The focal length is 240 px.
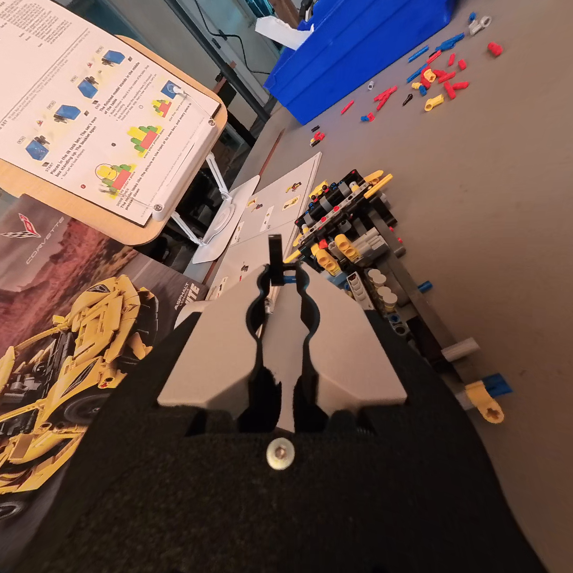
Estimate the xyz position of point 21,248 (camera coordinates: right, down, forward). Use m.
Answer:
(-0.319, -0.046, 0.289)

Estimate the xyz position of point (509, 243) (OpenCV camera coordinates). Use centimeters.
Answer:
(13.5, -2.6, 14.6)

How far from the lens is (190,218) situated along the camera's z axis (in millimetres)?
1990

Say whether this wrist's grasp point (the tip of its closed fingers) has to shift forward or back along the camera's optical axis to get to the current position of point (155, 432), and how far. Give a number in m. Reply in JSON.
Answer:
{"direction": "back", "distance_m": 0.096}

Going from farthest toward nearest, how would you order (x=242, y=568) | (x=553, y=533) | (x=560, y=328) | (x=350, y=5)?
(x=350, y=5), (x=560, y=328), (x=553, y=533), (x=242, y=568)

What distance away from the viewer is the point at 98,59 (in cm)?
40.4

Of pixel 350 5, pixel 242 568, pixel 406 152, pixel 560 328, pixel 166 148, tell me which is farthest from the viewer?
pixel 166 148

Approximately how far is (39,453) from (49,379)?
8.3 centimetres

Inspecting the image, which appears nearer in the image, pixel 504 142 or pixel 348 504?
pixel 348 504

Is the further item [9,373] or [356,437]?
[9,373]

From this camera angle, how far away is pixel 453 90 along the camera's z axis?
237mm

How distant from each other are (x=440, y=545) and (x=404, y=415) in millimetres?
24

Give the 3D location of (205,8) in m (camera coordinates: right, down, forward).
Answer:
(-1.296, -4.451, 3.845)

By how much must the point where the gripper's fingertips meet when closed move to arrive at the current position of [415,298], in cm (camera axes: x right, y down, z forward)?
(8.5, 2.2, 0.6)

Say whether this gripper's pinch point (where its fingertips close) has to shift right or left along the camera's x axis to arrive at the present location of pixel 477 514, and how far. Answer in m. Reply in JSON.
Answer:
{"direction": "right", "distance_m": 0.035}

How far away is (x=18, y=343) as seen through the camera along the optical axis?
27.9cm

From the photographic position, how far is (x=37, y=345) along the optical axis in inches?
11.37

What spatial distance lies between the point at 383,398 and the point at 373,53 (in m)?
0.478

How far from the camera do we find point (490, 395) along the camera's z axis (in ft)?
0.365

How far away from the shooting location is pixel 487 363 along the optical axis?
127 millimetres

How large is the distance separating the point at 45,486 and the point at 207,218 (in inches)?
109.51

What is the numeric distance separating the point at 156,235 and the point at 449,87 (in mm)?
428

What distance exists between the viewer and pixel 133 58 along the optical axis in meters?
0.423

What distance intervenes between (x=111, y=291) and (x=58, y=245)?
3.21 inches

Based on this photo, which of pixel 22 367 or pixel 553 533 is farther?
pixel 22 367

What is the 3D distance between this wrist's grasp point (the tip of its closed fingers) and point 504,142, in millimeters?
187

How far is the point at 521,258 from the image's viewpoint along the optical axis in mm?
138
